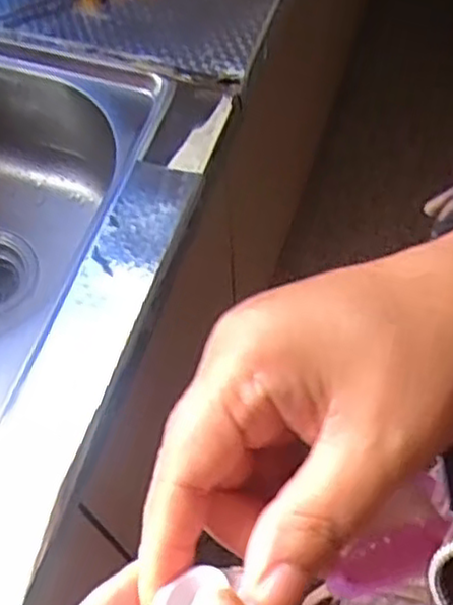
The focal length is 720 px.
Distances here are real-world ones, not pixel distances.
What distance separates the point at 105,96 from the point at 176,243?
18.6 centimetres

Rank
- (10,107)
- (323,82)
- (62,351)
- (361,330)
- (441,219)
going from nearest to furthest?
(361,330), (441,219), (62,351), (10,107), (323,82)

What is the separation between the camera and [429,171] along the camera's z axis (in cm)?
165.5

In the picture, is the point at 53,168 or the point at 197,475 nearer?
the point at 197,475

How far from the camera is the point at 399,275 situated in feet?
0.634

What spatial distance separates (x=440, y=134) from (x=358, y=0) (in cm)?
35.7

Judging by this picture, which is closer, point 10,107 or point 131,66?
point 131,66

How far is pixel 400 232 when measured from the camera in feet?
4.860

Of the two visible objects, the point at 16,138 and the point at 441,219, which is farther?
the point at 16,138

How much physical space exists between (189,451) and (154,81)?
556mm

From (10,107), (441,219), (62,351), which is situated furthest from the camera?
(10,107)

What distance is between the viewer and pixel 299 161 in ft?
5.030

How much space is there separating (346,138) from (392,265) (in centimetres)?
144.3

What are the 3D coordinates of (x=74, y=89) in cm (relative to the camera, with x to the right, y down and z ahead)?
(-14.4, -19.9, 70.4)

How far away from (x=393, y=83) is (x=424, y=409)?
152.2cm

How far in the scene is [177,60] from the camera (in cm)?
69.4

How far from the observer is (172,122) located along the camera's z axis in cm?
64.7

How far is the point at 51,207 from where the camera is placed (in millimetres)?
794

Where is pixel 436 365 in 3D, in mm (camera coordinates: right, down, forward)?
(52, 16, 179)

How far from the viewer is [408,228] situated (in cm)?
148.0

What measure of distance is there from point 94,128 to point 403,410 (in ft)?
2.052

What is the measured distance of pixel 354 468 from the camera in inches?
6.91

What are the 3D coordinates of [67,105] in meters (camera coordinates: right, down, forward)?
(-0.156, -0.191, 0.727)
